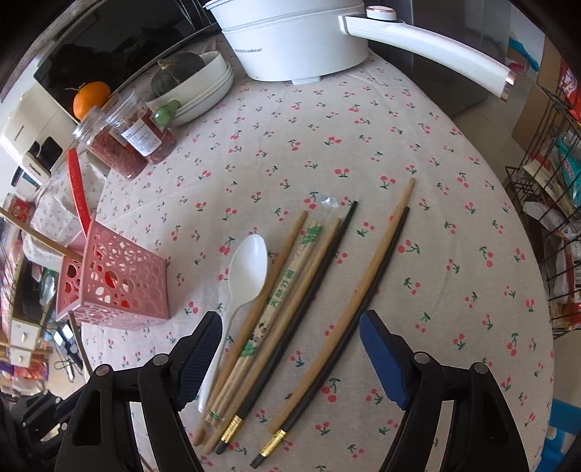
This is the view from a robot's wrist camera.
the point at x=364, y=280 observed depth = 0.151 m.
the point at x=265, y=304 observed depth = 0.170 m.
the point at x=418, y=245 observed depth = 0.153 m.
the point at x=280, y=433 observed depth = 0.126 m.
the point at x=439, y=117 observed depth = 0.186 m.
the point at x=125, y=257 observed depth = 0.154 m.
